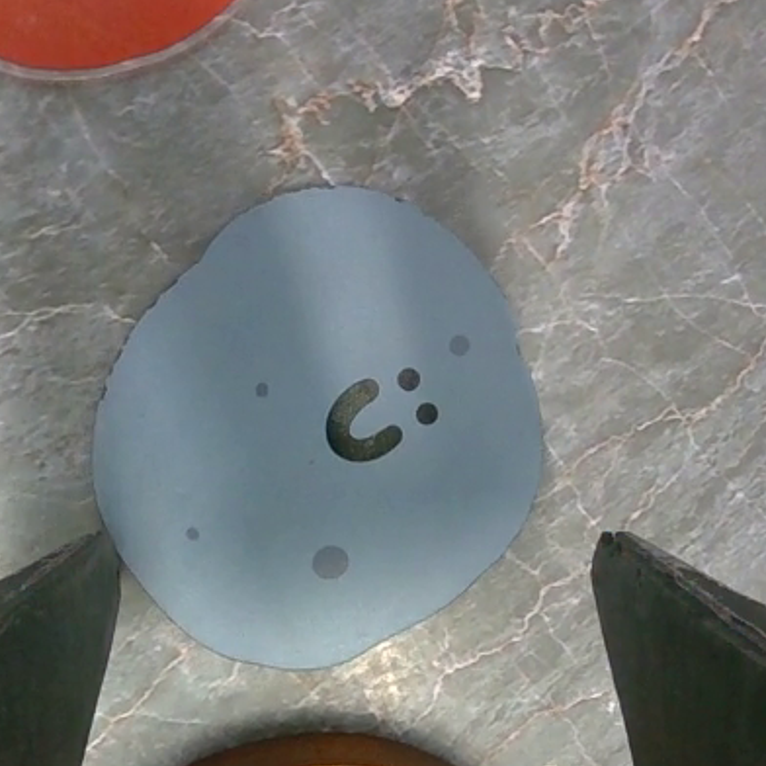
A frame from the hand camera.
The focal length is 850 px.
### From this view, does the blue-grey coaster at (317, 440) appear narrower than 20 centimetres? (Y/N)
Y

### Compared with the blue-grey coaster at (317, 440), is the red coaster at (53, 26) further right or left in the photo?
left

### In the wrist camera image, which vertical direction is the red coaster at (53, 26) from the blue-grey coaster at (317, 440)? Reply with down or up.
up

